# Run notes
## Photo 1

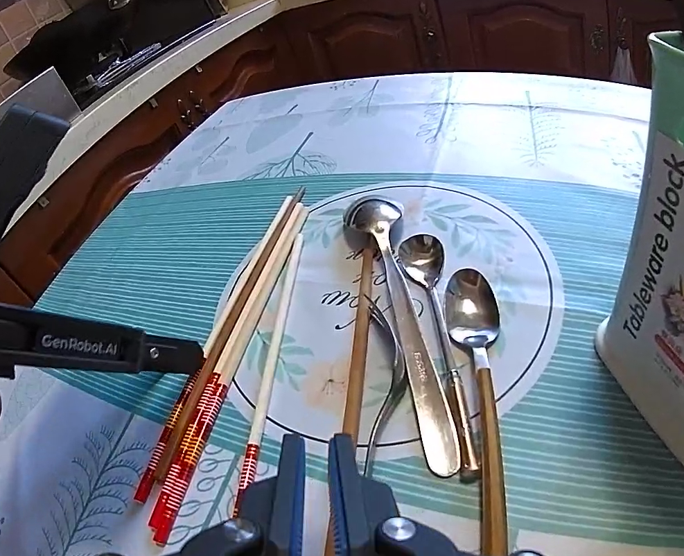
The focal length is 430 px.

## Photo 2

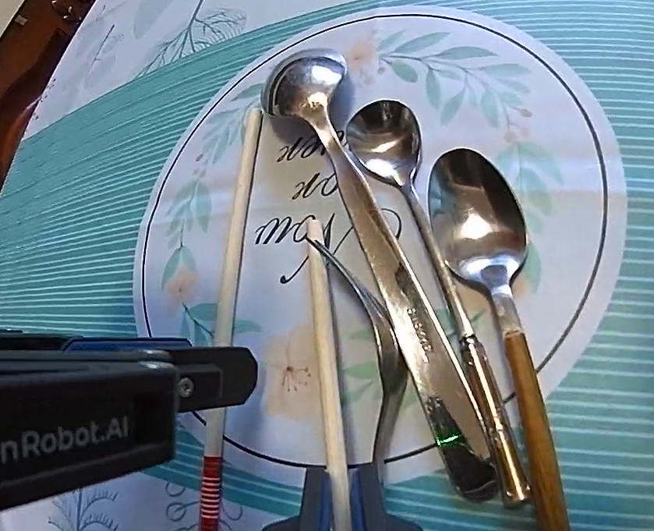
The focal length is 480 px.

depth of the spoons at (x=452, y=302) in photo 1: 8 inches
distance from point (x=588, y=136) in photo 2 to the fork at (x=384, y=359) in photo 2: 4 inches
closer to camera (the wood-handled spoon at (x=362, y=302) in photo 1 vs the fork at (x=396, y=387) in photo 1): The fork
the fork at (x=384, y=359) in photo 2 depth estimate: 6 inches
